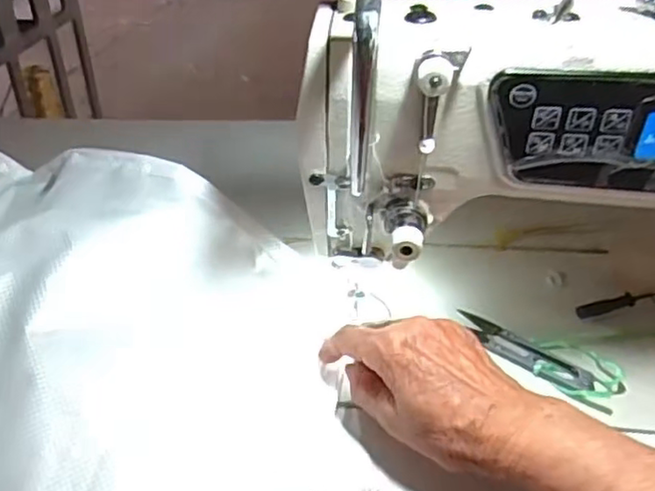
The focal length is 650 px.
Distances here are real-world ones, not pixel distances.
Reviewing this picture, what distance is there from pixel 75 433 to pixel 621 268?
40.7 cm

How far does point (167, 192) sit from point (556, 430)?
0.884 ft

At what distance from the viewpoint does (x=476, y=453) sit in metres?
0.348

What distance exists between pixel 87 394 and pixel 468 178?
0.237 m

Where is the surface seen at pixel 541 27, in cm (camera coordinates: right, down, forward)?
(10.5, -10.9, 34.7)

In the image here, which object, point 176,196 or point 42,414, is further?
point 176,196

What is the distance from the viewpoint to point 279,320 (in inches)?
17.29

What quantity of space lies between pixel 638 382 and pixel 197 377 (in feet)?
0.921

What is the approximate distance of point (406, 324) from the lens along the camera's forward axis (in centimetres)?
38.2

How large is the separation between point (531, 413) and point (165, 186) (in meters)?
0.261

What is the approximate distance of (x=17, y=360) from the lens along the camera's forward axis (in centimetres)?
32.8

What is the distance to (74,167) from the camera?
0.440 metres

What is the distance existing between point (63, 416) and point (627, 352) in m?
0.361

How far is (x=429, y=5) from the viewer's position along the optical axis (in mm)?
377

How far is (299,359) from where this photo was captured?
1.411 ft

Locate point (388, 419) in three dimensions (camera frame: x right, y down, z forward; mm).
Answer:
(34, 99, 376)

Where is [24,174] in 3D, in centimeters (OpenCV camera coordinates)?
(-22.8, -5.4, 47.0)

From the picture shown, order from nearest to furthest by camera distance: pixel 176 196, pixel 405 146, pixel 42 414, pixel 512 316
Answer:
pixel 42 414, pixel 405 146, pixel 176 196, pixel 512 316

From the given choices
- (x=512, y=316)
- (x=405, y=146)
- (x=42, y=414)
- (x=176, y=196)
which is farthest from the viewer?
(x=512, y=316)

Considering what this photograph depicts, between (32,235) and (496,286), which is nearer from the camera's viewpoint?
(32,235)

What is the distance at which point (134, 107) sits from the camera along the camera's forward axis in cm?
259.4

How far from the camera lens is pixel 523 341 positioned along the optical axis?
1.552 feet
